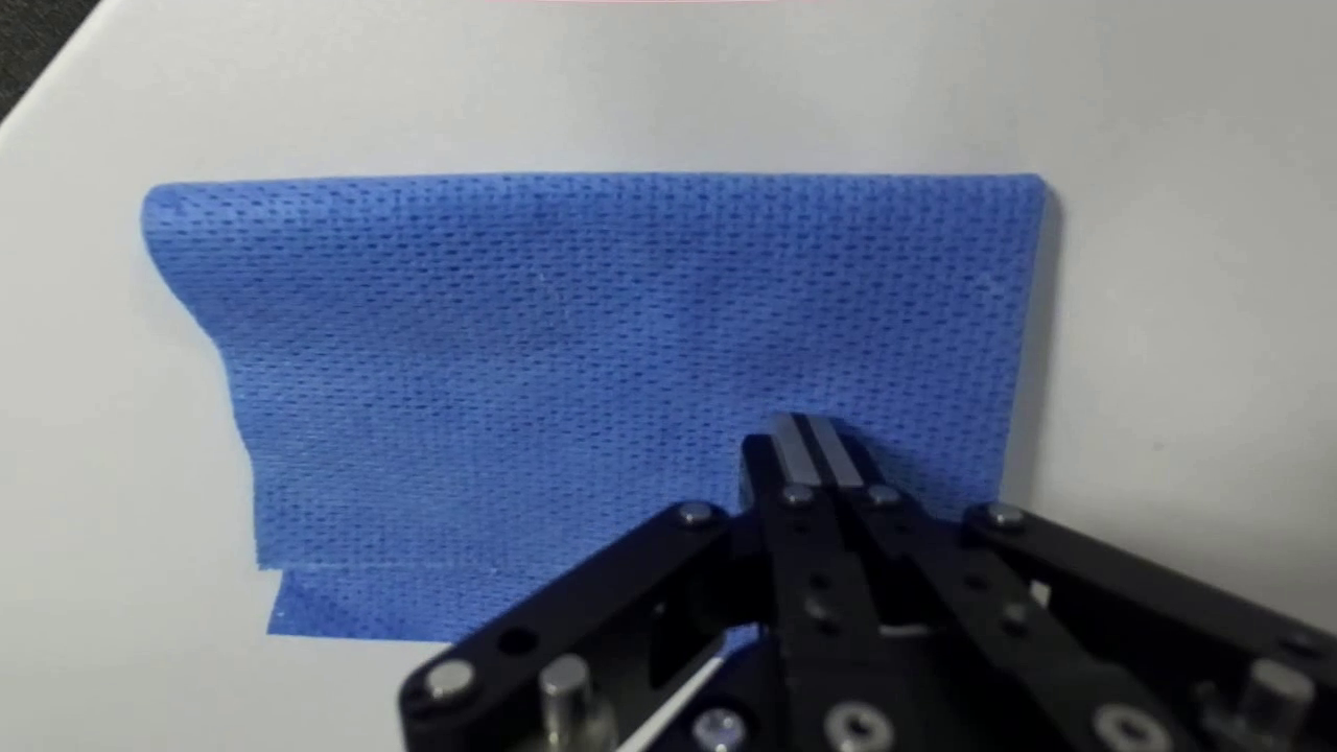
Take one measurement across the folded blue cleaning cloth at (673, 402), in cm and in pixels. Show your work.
Actual span: about 18.5 cm
Opposite edges: (235, 413), (1014, 394)
Span in pixels = sqrt((1014 - 235)^2 + (413 - 394)^2) = 779 px
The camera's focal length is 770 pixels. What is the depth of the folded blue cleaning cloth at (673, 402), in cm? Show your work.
Distance from the camera = focal length * actual span / span in pixels = 770 * 18.5 / 779 = 18.3 cm
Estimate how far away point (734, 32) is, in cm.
15.7
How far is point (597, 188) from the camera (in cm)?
15.8
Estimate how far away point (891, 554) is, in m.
0.115
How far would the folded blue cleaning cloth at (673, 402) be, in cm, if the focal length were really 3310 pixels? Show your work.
Distance from the camera = focal length * actual span / span in pixels = 3310 * 18.5 / 779 = 78.6 cm
